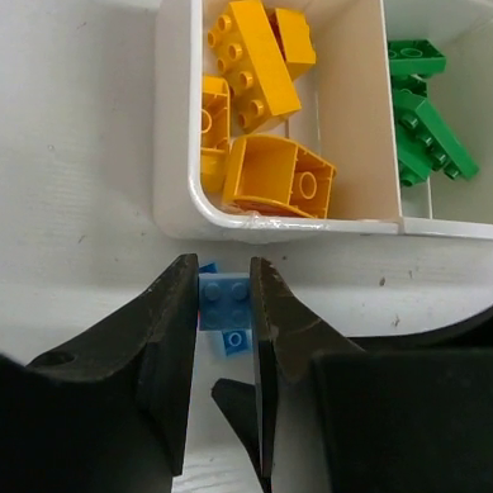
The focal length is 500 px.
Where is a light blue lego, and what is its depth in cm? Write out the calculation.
Location: (224, 297)
Endpoints: (224, 274), (224, 330)
Size in the image = 330 - 274 = 56 px
True size: about 1.5 cm
Distance from the camera = focal length * true size / size in the image = 500 * 1.5 / 56 = 13.4 cm
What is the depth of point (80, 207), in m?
0.233
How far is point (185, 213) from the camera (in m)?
0.184
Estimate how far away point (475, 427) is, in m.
0.031
